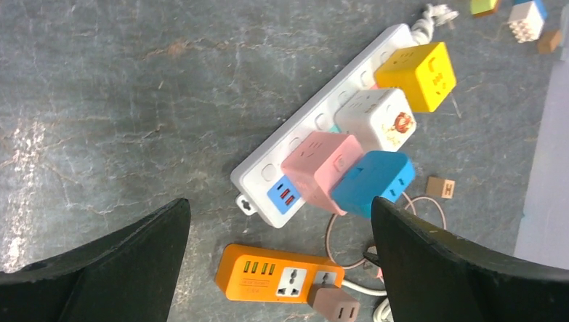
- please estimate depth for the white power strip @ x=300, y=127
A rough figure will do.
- 0.34 meters.
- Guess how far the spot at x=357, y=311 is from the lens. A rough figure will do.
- Approximately 0.35 meters.
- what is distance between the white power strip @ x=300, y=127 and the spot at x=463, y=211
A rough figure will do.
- 0.44 meters or so.
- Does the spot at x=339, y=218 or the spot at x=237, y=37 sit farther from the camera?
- My answer is the spot at x=339, y=218.
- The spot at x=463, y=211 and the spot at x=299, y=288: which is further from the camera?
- It's the spot at x=463, y=211.
